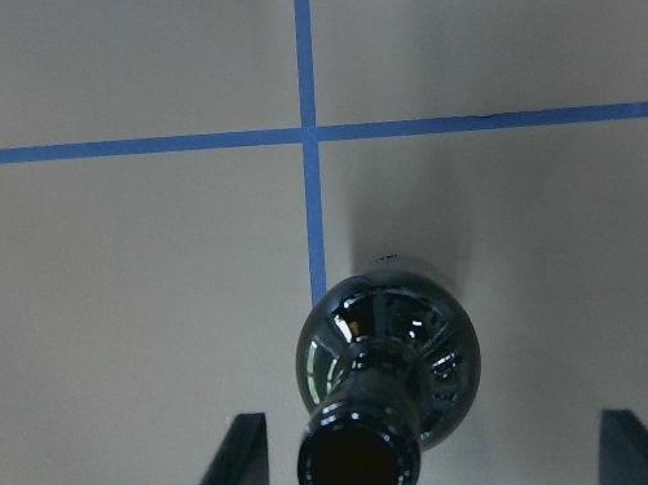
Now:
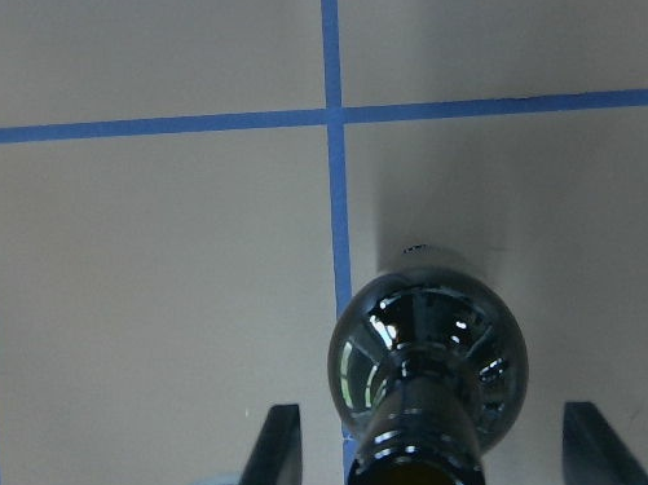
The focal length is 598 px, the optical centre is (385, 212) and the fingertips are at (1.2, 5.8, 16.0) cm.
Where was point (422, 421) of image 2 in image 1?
[368, 396]
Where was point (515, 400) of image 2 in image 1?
[467, 391]
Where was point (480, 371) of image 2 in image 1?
[433, 364]
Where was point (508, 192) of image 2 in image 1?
[474, 204]
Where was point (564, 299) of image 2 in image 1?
[528, 304]
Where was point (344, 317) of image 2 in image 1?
[310, 318]
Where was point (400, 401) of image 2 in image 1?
[349, 380]
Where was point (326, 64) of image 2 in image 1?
[301, 85]
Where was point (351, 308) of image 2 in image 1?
[317, 309]
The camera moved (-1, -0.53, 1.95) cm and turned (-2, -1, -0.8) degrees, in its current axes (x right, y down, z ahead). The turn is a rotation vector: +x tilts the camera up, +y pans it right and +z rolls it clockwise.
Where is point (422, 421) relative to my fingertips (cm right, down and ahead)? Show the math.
In image 1: (368, 396)
Lens distortion: small
Corrected for the turn = (368, 396) rotated by (2, 1, 0.8) degrees = (376, 373)
Disparity in y = 373 - 421 = -48 px
Pixels from centre = 373 - 212 = 161 px
Depth = (focal length * move down - pixels from centre * move ahead) / disparity = (598 * (-0.53) - 161 * 1.95) / (-48) = (-316.94 - 313.95) / (-48) = -630.89 / (-48) = 13.1 cm
Right of the camera = (x - centre x) * depth / focal length = (422 - 385) * 13.1 / 598 = 0.8 cm
Down from the camera = (y - centre y) * depth / focal length = (421 - 212) * 13.1 / 598 = 4.6 cm
Offset = (right, down, depth) - fingertips = (0.8, 4.6, 13.1) - (1.2, 5.8, 16.0) = (-0.4, -1.2, -2.9) cm
Would closing now pinch that exact spot? maybe
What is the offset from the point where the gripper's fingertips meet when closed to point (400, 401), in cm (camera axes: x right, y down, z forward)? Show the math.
In image 1: (349, 380)
Lens distortion: small
Corrected for the turn = (349, 380) rotated by (2, 1, 0.8) degrees = (358, 357)
Disparity in y = 357 - 401 = -44 px
Pixels from centre = 357 - 212 = 145 px
Depth = (focal length * move down - pixels from centre * move ahead) / disparity = (598 * (-0.53) - 145 * 1.95) / (-44) = (-316.94 - 282.75) / (-44) = -599.69 / (-44) = 13.6 cm
Right of the camera = (x - centre x) * depth / focal length = (400 - 385) * 13.6 / 598 = 0.3 cm
Down from the camera = (y - centre y) * depth / focal length = (401 - 212) * 13.6 / 598 = 4.3 cm
Offset = (right, down, depth) - fingertips = (0.3, 4.3, 13.6) - (1.2, 5.8, 16.0) = (-0.9, -1.5, -2.4) cm
Would closing now pinch that exact spot? maybe
